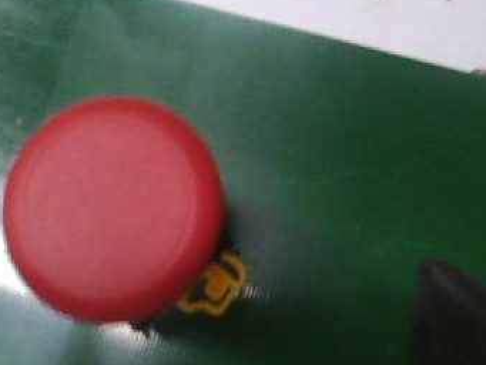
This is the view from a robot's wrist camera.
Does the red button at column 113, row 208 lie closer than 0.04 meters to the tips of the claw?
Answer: yes
